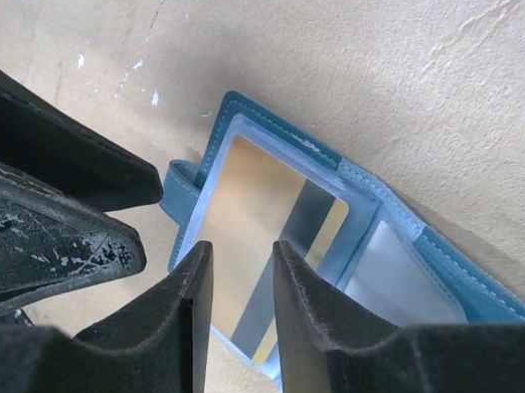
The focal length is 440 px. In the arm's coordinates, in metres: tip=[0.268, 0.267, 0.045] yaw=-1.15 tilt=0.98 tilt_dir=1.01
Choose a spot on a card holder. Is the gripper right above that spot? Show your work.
Card holder: at (272, 189)
Spot straight below the gripper: (241, 249)
Offset right in the picture ≈ -0.004 m
Offset up in the picture ≈ 0.019 m
Picture right, in the arm's axes = (cos(yaw), sin(yaw)) = (cos(-1.15), sin(-1.15)) = (0.408, -0.913)
Picture up, in the arm's axes = (-sin(yaw), cos(yaw)) = (0.913, 0.408)
Move = offset right × picture right + offset up × picture up = -0.004 × (0.408, -0.913) + 0.019 × (0.913, 0.408) = (0.016, 0.011) m
Goal = tip + move = (0.268, 0.267) + (0.016, 0.011) = (0.284, 0.278) m
Distance to move = √(0.016² + 0.011²) = 0.019 m
Lined up (within 0.02 m)? 0.019 < 0.02, so yes
